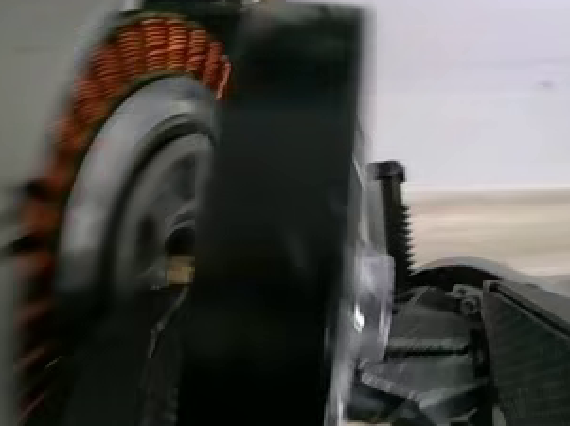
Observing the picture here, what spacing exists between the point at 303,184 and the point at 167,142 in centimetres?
3.0

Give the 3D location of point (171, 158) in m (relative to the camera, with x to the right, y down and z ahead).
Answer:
(-0.016, -0.008, 0.103)

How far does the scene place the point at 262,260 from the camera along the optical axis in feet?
0.254

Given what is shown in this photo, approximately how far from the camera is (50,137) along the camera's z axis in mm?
83

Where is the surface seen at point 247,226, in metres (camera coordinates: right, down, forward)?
(-0.004, 0.001, 0.079)

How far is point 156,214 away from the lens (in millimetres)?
99

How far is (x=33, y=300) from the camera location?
0.266ft

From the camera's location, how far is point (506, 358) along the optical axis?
9.6 centimetres

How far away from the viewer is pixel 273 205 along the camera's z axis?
8.0cm

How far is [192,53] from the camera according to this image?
108mm

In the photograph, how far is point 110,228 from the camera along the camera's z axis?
0.091 metres

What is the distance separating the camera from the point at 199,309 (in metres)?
0.077

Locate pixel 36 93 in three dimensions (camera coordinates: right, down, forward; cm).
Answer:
(-2.9, -1.4, 8.5)

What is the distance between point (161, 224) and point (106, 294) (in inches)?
0.58

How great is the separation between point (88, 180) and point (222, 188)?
1.8 cm

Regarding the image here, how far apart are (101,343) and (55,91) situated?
0.096ft
